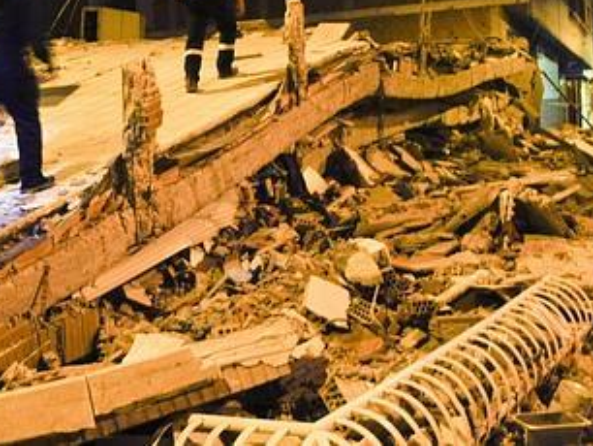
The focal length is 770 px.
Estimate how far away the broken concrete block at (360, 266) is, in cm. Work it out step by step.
Endpoints: (343, 271), (382, 271)
Actual span: about 28.0 cm
Apparent span = 382 - 343 = 39 px
Depth = focal length * actual span / apparent span = 770 * 28.0 / 39 = 552.8 cm
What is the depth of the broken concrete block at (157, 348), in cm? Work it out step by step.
Endpoints: (121, 359), (187, 342)
Actual span: about 36.3 cm
Apparent span = sqrt((187 - 121)^2 + (359 - 342)^2) = 68 px
Depth = focal length * actual span / apparent span = 770 * 36.3 / 68 = 411.0 cm
